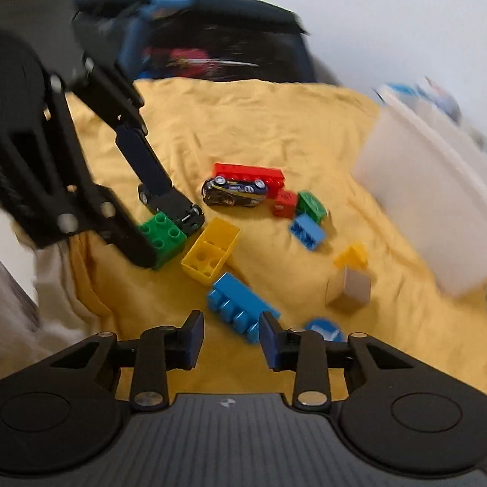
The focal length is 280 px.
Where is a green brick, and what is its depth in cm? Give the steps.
Position in the image: (163, 236)
Endpoints: (148, 219), (173, 257)
Span in pixels = sqrt((173 - 148)^2 + (257 - 219)^2) = 45 px
Real span ≈ 3.5 cm
Depth = focal length * real span / span in pixels = 280 * 3.5 / 45 = 21.8 cm
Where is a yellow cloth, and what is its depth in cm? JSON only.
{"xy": [254, 120], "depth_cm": 36.5}
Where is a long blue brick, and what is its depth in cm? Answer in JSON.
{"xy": [238, 305], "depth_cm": 18.4}
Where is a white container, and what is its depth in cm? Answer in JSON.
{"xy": [441, 210], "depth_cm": 25.6}
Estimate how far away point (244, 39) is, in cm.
81.1
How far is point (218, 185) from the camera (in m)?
0.243
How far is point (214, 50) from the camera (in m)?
0.839
